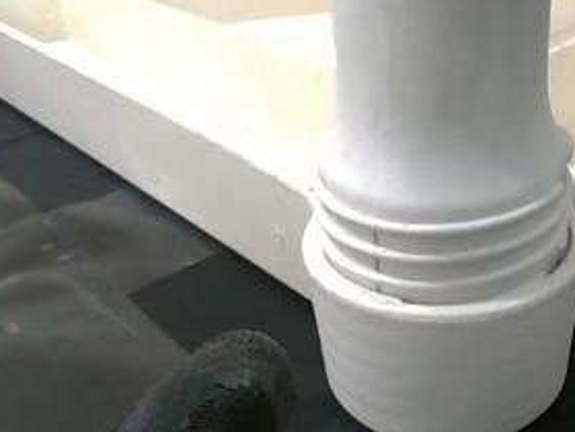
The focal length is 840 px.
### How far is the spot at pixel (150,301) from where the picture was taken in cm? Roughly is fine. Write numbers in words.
twenty-one centimetres

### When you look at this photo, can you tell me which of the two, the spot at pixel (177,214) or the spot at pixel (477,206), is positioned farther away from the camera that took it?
the spot at pixel (177,214)

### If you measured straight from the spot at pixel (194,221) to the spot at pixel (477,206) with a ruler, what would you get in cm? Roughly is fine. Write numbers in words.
twelve centimetres

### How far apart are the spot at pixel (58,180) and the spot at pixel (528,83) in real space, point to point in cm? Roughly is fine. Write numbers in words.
nineteen centimetres

